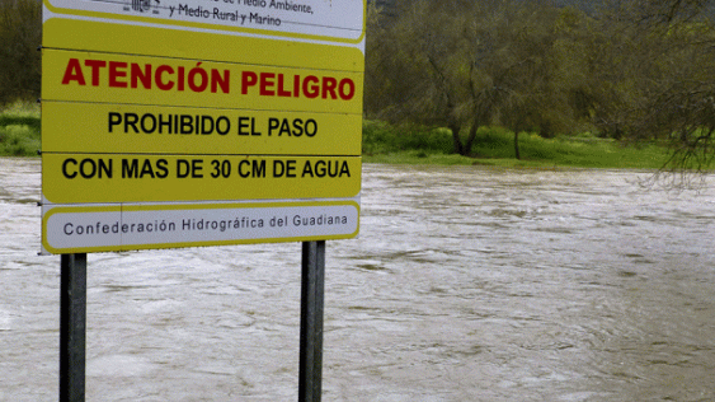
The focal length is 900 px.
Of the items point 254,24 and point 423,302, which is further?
point 423,302

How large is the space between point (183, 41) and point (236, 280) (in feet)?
26.2

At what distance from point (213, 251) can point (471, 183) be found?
18329 millimetres

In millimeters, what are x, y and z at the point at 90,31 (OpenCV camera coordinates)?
(-954, -607, 3226)

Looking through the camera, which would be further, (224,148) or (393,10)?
(393,10)

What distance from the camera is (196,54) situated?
3.44 m

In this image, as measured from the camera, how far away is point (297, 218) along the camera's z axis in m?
3.72

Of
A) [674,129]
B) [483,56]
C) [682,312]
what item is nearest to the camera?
[682,312]

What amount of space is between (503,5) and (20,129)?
26915 mm

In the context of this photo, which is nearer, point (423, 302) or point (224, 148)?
point (224, 148)

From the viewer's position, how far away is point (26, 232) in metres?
15.2

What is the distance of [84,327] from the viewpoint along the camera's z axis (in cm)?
319

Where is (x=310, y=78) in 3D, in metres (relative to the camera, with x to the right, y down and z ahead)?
(-0.20, -0.51, 3.73)

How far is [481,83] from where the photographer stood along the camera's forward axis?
149 feet

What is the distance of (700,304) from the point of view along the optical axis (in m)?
10.4

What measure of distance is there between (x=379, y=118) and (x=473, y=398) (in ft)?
142

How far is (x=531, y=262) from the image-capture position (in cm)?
1336

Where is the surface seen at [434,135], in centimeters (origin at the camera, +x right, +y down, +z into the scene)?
(445, -375, 5136)

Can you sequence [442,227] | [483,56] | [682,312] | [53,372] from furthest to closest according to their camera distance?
[483,56] → [442,227] → [682,312] → [53,372]

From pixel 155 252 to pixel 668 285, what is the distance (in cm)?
741

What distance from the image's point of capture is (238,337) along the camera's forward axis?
8.12m

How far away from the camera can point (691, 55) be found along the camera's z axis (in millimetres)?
18381

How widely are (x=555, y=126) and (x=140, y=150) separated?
4512cm
